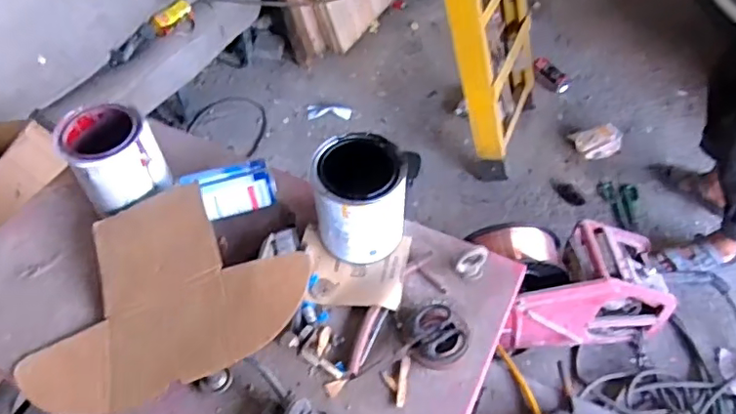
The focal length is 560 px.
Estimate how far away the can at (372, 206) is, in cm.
69.2
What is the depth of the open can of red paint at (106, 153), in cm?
73.7
